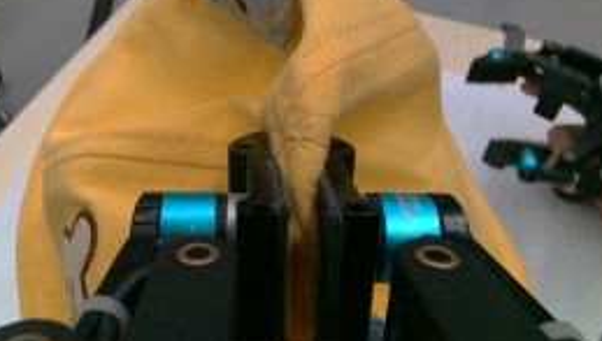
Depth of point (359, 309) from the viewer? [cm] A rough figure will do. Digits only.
9

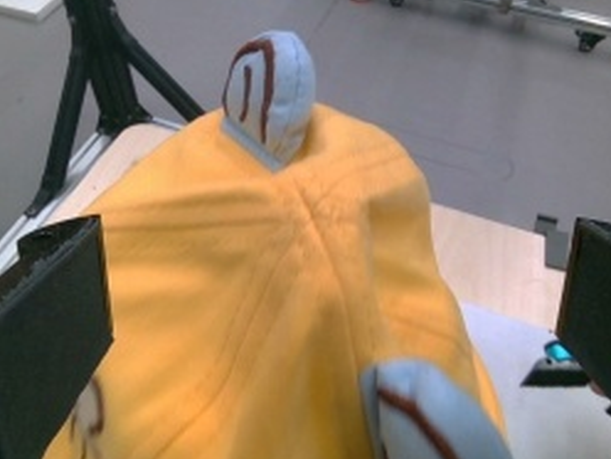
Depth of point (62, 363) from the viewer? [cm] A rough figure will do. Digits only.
8

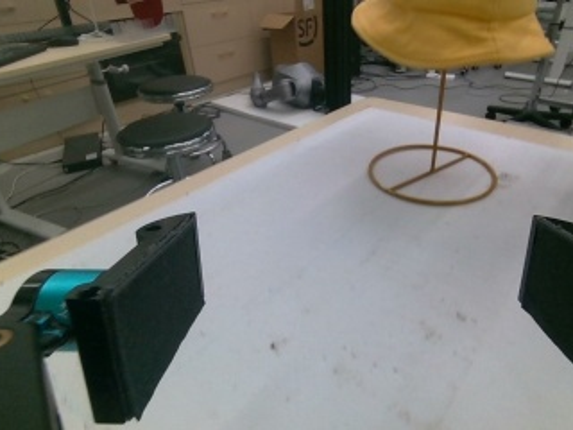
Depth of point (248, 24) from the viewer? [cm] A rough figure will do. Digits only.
304

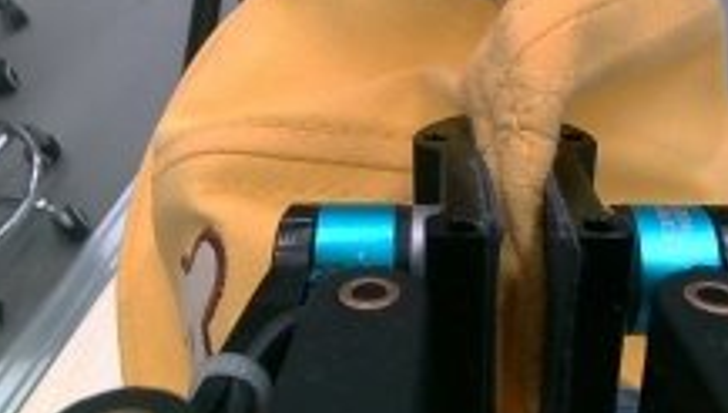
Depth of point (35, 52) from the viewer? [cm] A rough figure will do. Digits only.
164

